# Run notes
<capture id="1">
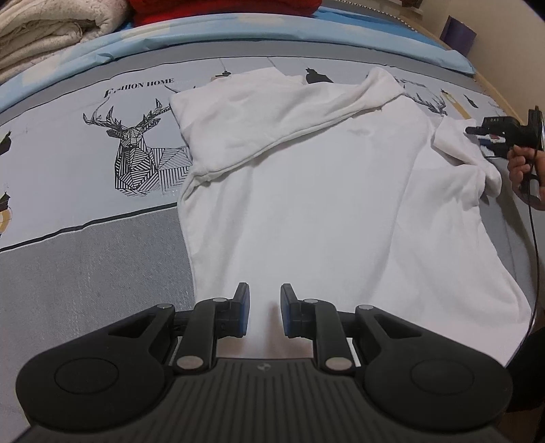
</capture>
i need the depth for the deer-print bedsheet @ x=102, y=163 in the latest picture 0.261 meters.
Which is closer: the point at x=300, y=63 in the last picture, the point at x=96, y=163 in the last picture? The point at x=96, y=163 in the last picture.
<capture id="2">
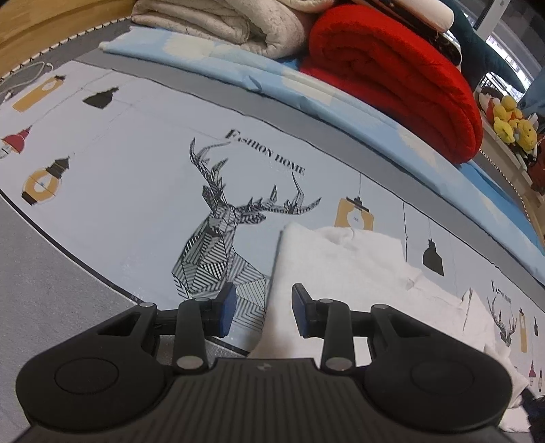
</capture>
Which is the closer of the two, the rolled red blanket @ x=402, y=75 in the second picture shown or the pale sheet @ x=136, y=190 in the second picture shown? The pale sheet.
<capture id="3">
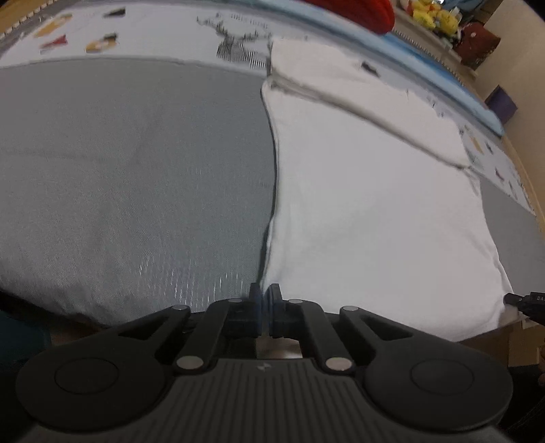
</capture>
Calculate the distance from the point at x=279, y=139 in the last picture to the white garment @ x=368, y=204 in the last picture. 0.125 meters.
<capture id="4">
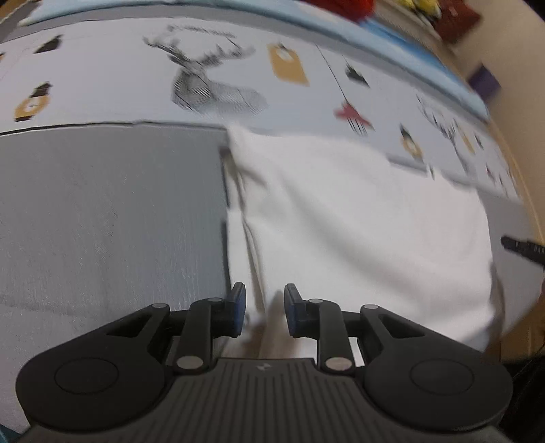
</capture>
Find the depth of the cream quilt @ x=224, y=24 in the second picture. 0.486 meters.
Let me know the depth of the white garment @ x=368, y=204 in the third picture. 0.272 meters.
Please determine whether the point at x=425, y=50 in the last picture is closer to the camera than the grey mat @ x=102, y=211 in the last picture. No.
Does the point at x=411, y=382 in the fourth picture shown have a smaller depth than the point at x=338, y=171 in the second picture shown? Yes.
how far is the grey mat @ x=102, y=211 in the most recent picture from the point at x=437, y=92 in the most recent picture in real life 1.002 meters.
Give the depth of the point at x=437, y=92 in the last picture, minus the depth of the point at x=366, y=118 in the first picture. 0.294 meters.
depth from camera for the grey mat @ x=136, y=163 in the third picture 0.212 meters.
